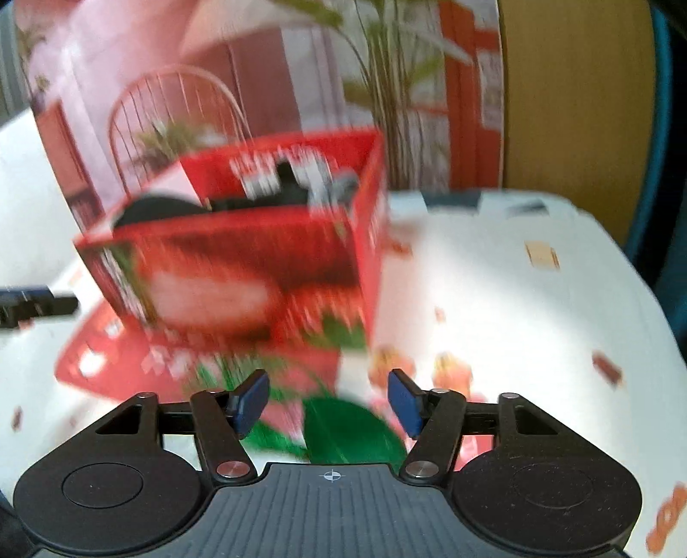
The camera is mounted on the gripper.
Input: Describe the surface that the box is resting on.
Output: The box rests on a white surface with colourful printed pictures, including red and green shapes.
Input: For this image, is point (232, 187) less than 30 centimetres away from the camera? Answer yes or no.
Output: no
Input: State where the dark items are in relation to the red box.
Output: Some dark items are inside the open red box.
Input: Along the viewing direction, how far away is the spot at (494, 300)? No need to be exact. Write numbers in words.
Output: twenty-seven centimetres
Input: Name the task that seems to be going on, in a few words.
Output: Possibly putting items into or taking them out of a box.
